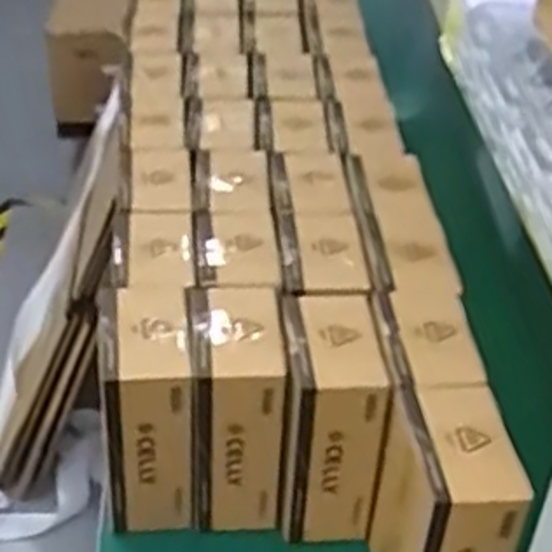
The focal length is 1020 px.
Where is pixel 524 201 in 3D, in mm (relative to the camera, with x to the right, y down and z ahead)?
(158, -46, 668)

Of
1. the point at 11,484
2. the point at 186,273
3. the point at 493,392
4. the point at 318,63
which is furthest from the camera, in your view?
the point at 11,484

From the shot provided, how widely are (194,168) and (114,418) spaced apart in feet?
1.391

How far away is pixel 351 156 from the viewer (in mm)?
1331

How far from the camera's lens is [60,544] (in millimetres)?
2112

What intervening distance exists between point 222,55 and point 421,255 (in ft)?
1.990

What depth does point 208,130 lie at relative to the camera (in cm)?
135.4

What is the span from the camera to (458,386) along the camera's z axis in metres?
0.924

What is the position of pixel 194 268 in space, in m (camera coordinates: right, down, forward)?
(-0.086, -0.008, 1.084)

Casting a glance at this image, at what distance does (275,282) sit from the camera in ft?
3.482

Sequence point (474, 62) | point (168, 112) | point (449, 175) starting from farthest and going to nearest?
1. point (168, 112)
2. point (449, 175)
3. point (474, 62)

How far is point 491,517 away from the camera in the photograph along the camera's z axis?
81.8cm

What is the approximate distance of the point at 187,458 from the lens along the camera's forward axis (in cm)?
99.0

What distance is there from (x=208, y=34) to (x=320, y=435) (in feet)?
2.950

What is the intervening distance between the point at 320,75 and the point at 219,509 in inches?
28.69

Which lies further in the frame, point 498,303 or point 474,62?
point 498,303

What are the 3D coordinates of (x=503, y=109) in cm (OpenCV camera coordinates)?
(15.5, -11.2, 72.5)

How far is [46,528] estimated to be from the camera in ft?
7.219

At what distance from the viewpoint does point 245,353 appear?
966 millimetres

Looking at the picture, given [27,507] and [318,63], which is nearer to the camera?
[318,63]

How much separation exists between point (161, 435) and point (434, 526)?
11.25 inches

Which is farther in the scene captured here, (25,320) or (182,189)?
(25,320)

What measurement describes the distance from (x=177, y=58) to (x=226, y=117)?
0.678 feet
